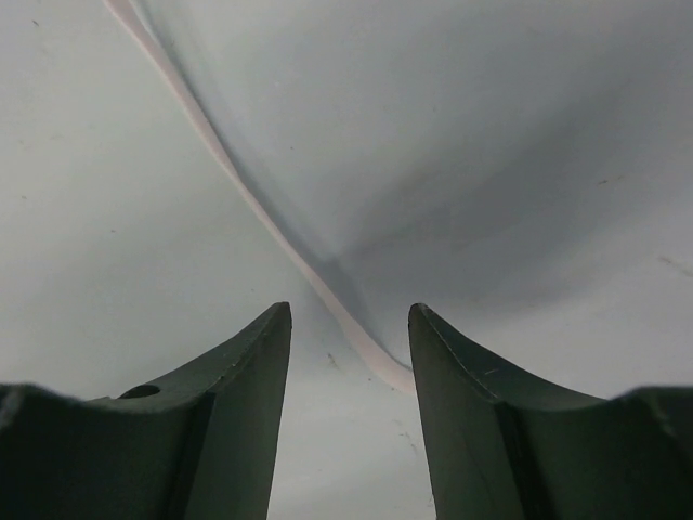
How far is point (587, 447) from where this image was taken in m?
0.043

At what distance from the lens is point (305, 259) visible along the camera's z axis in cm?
17.0

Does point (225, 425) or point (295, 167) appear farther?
point (295, 167)

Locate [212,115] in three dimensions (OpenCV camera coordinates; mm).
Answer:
(-50, -53, 151)

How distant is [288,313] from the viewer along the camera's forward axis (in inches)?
5.61

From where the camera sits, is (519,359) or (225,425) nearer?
(225,425)

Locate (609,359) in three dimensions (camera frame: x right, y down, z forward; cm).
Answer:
(10.9, 4.1, 17.8)

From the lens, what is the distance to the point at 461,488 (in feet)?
0.263

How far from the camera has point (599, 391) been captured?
0.185 meters

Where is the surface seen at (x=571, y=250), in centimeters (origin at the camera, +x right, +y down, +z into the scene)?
(8.4, -0.4, 16.0)

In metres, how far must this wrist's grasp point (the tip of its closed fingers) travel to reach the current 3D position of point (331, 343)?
0.041

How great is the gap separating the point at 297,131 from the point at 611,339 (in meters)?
0.151

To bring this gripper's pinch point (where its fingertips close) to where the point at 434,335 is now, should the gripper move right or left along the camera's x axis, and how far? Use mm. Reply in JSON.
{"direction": "right", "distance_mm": 23}

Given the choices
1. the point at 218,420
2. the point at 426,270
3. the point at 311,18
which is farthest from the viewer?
the point at 426,270

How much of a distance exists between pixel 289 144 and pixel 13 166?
0.113 m

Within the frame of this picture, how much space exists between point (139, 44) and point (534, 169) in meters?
0.144

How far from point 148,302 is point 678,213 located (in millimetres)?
213

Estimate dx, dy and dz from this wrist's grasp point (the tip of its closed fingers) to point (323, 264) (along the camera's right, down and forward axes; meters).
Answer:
(-0.010, -0.016, 0.021)

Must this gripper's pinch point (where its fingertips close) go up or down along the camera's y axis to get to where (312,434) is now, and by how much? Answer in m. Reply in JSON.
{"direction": "down", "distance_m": 0.068}

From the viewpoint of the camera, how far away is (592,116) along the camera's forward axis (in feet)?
0.463

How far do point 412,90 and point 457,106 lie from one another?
0.016 meters

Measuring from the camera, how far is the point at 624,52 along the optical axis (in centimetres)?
13.3

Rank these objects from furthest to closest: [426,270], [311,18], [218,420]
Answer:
[426,270], [311,18], [218,420]

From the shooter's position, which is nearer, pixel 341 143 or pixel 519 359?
pixel 341 143

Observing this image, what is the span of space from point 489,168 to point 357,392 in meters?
0.113

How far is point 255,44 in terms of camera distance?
141 millimetres

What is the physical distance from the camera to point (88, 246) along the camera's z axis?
178mm
